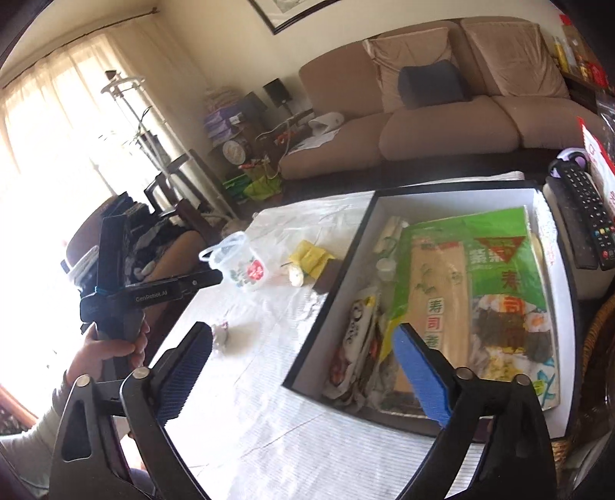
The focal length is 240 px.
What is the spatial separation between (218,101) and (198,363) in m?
2.22

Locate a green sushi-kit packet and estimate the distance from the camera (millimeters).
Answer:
(496, 269), 225 millimeters

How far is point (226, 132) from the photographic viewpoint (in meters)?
1.75

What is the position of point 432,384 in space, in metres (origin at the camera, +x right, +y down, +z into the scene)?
(0.047, 0.047, 0.067)

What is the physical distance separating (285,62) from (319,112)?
1.798 feet

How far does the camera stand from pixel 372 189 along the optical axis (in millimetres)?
1078

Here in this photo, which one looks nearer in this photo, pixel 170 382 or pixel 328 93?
pixel 170 382

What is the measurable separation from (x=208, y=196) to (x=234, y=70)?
3.871ft

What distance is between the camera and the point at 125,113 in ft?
3.27

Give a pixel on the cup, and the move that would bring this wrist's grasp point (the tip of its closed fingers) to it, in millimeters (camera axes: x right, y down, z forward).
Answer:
(242, 265), offset (-131, -12, 377)

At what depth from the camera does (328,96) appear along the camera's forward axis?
1.33 m

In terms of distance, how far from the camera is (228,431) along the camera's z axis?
0.30m

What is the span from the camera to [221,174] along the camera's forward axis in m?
1.97

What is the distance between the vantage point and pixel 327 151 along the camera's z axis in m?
1.08

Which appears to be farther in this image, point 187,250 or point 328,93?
point 328,93

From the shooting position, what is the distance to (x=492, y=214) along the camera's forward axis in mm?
263

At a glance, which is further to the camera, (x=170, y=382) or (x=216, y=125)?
(x=216, y=125)

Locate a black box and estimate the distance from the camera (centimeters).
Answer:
(454, 296), 24.0 centimeters

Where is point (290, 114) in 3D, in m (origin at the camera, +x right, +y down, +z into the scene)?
(-0.101, -1.146, 1.688)

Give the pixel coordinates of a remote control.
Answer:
[584,208]

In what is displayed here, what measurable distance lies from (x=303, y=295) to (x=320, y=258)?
0.278ft
